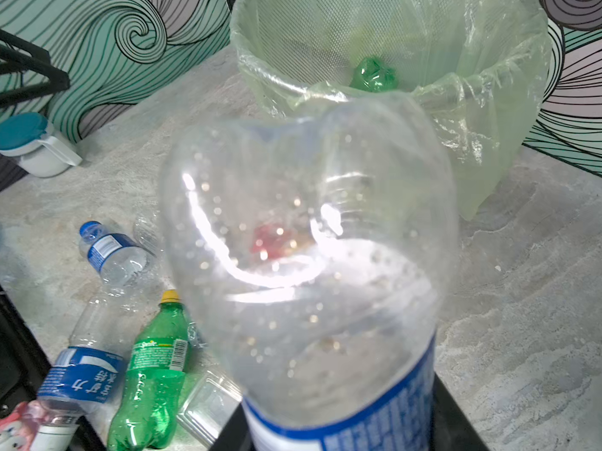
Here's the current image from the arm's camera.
> Identify the one closer to the camera: the spot at column 197, row 49 or the spot at column 536, row 44. Answer in JSON.
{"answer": "spot at column 536, row 44"}
> Tell me how far into the scene the spot at column 390, row 47 sits, measured from the camera. Report lengths in centimetres. Answer in JSON.
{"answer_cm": 36.7}
> Depth estimate for the spot at column 537, row 319, please. Report lengths in centimetres. Answer in JSON.
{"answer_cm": 34.8}
> Is it the spot at column 139, row 298 or the spot at column 125, row 69 that's closer to the camera? Answer in JSON.
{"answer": "spot at column 139, row 298"}
> What distance is the spot at column 421, row 414 from the camera at, in centimetres? Answer in JSON.
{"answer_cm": 5.8}
